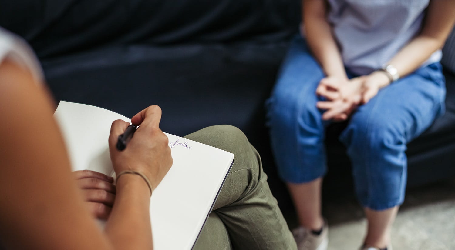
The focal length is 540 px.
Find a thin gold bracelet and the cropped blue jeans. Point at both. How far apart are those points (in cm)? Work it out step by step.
Thin gold bracelet: pixel (139, 174), depth ≈ 86.2 cm
Cropped blue jeans: pixel (361, 132), depth ≈ 126.7 cm
Gap across the image ≈ 45.5 cm
Depth gap = 126.7 - 86.2 = 40.5 cm
Straight-line distance = √(gap across the image² + depth gap²) = √(45.5² + 40.5²) = 60.9 cm
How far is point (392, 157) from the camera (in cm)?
124.9
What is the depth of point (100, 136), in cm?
96.9
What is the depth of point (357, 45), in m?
1.38
